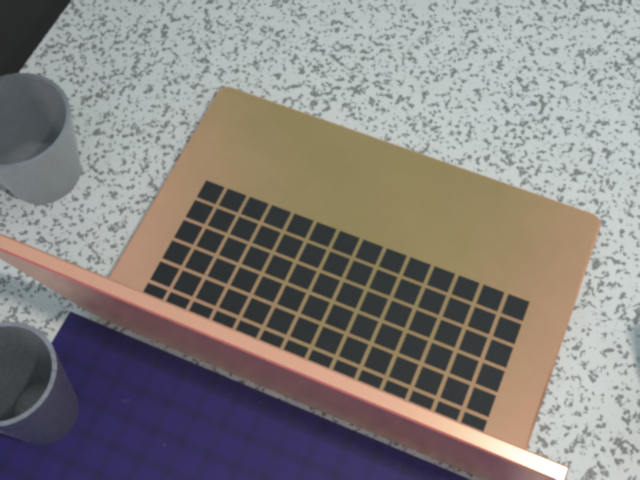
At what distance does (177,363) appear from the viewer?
632 mm

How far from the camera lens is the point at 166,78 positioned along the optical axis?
2.450 ft

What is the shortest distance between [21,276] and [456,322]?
329mm

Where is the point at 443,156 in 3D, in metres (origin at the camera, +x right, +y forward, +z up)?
(0.100, 0.706, 0.067)

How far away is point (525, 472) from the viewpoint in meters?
0.412

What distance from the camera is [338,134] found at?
0.703 metres

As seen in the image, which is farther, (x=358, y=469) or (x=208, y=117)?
(x=208, y=117)

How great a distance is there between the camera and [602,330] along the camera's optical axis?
636 millimetres

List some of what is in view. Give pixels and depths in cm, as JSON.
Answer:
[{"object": "cup", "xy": [31, 134], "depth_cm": 70.5}]

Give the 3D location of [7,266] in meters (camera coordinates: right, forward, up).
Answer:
(-0.239, 0.671, -0.020)

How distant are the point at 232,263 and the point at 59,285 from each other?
0.168m

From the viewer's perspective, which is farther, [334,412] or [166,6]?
[166,6]

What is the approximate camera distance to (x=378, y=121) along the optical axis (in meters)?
0.722

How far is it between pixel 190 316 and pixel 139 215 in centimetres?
27.8

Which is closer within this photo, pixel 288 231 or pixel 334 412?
pixel 334 412

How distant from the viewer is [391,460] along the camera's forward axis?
1.962 ft

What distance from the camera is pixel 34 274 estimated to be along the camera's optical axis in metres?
0.509

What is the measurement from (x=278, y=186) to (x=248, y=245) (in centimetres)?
5.5
